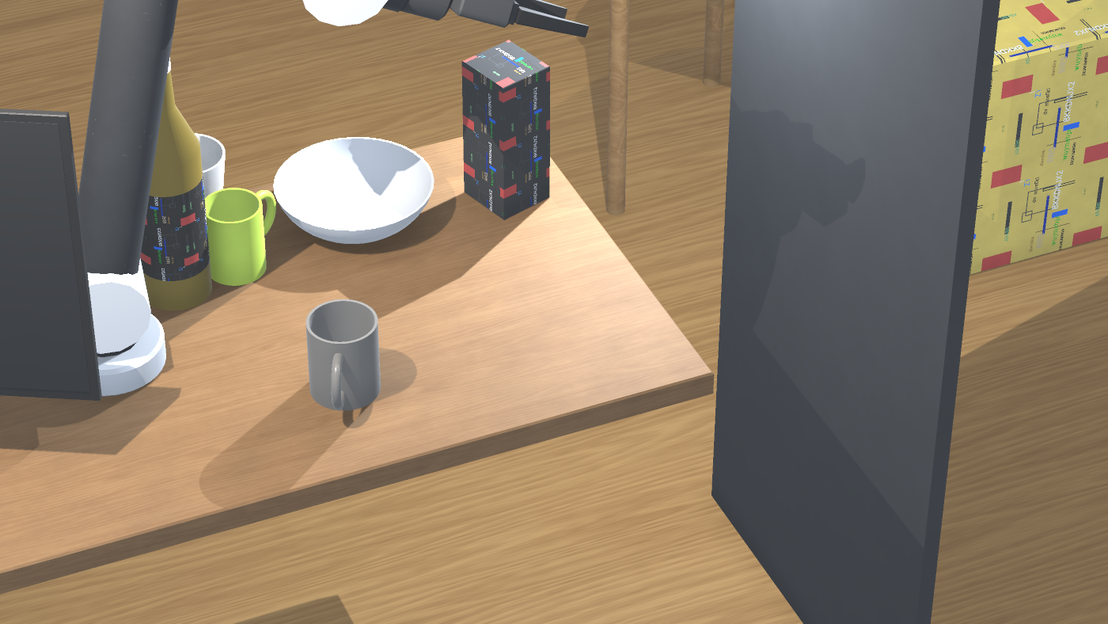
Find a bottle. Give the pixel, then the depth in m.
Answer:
(176, 217), 3.137 m

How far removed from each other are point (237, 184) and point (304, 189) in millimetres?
1234

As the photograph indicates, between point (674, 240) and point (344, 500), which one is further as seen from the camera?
point (674, 240)

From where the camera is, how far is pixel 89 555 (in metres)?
2.92

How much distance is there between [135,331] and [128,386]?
0.213 ft

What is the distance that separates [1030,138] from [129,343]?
1669 mm

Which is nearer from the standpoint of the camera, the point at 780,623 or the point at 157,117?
the point at 157,117

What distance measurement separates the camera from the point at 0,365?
294.7 cm

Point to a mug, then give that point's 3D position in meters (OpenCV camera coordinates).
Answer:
(238, 234), at (-0.337, -0.083, 3.204)

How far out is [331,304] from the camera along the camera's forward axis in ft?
10.11

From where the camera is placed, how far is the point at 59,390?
2962mm

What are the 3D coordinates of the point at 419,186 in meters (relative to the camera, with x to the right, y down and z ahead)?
(-0.150, -0.140, 3.343)

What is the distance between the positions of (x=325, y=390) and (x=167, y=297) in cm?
24.1

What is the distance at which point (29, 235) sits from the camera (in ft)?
9.33

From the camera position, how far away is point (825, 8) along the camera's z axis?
331.1cm

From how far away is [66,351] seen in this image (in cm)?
293.0

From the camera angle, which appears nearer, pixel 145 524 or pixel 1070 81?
pixel 145 524

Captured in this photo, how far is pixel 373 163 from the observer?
11.092 feet

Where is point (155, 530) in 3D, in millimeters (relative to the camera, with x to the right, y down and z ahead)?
(-391, 214, 2940)
